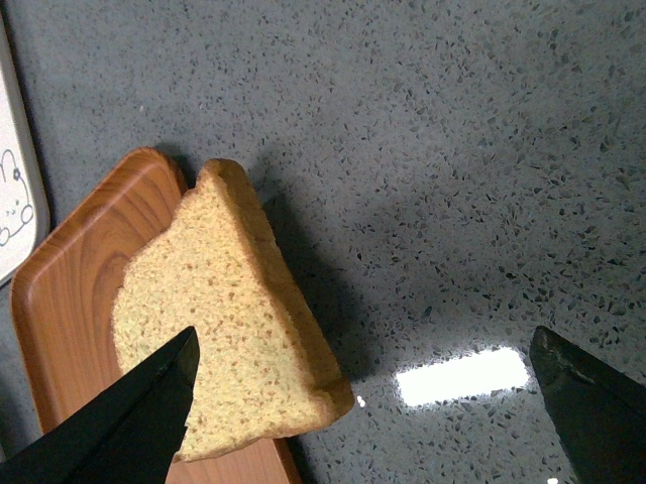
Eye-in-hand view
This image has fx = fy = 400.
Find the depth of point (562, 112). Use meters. 0.132
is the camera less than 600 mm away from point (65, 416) Yes.
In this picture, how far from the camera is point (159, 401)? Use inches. 3.1
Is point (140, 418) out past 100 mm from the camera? No.
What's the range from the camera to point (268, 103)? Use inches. 7.6
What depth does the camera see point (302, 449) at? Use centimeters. 18.9
